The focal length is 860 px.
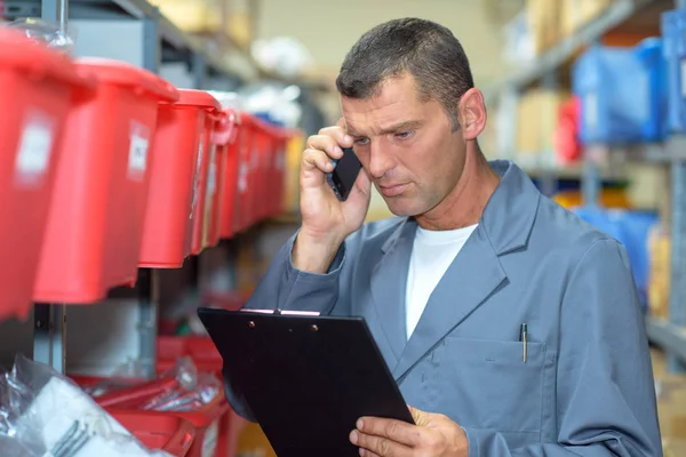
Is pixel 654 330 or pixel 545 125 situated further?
pixel 545 125

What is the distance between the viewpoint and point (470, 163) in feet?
6.05

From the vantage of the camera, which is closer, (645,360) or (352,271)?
(645,360)

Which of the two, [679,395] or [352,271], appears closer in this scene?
[352,271]

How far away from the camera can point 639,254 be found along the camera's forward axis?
3932 millimetres

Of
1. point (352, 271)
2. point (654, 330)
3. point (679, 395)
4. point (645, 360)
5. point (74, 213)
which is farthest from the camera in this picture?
point (654, 330)

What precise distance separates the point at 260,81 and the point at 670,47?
311 centimetres

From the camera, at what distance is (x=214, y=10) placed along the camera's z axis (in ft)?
14.0

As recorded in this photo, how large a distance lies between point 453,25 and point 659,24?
16.0 feet

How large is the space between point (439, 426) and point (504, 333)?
0.94 ft

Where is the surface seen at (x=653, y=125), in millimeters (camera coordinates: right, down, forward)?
(1238, -413, 3424)

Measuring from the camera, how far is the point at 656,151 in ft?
11.0

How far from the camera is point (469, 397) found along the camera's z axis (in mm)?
1704

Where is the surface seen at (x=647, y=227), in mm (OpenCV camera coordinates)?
(1403, -3, 3953)

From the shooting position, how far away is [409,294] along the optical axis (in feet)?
6.17

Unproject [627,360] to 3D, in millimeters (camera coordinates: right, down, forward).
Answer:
(528, 245, 1595)

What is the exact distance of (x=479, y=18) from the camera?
874 centimetres

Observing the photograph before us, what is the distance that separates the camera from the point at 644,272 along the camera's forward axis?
3.90 metres

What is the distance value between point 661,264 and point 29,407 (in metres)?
2.83

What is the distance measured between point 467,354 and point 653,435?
37 cm

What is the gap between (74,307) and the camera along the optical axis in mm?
2246

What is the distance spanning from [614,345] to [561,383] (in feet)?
0.41

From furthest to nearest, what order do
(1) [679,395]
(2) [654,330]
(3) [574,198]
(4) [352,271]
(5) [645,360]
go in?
(3) [574,198] → (2) [654,330] → (1) [679,395] → (4) [352,271] → (5) [645,360]
